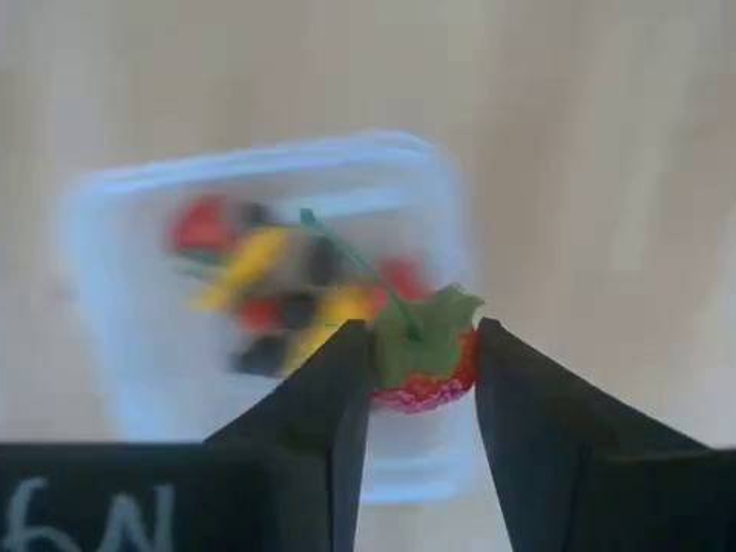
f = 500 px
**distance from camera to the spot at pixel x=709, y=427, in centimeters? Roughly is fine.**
It's 29cm away.

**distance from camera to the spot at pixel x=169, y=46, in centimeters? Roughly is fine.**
It's 26cm away.

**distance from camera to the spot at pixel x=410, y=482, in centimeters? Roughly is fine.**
It's 32cm away.

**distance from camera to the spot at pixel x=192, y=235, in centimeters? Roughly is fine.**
It's 28cm away.

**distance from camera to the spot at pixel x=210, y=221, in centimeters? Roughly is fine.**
It's 28cm away.

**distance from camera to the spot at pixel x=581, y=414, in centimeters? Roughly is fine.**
It's 7cm away.

